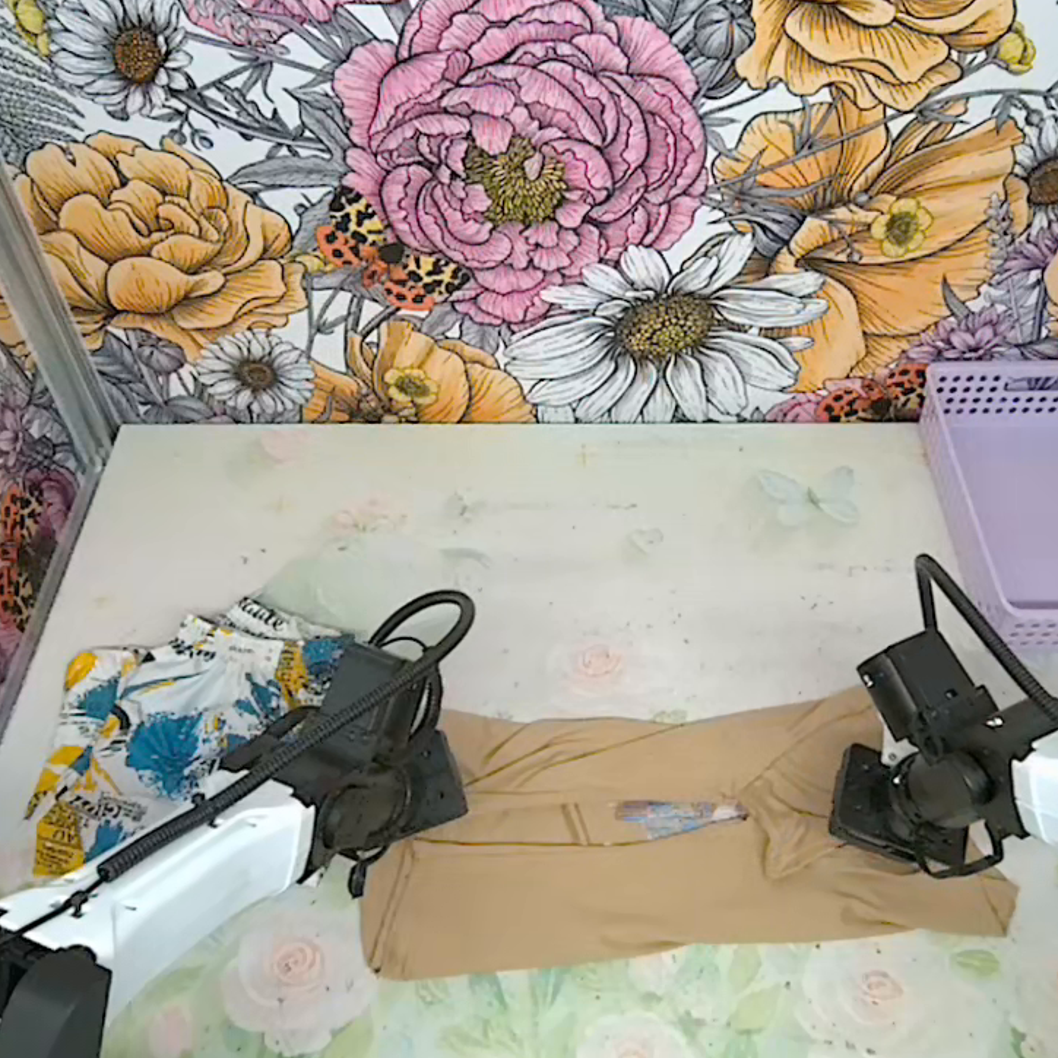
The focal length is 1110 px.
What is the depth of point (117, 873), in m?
0.51
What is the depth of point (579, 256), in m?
1.10
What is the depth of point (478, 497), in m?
1.18
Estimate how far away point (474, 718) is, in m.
1.01
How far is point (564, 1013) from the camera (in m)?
0.85
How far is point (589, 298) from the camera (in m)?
1.15
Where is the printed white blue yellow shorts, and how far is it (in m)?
(143, 737), 0.960 m
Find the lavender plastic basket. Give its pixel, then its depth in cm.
(1051, 478), 121.3 cm
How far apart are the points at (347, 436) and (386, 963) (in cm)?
60.6
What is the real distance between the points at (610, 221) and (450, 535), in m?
0.35
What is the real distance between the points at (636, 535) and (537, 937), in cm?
43.0
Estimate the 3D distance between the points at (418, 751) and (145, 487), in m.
0.55
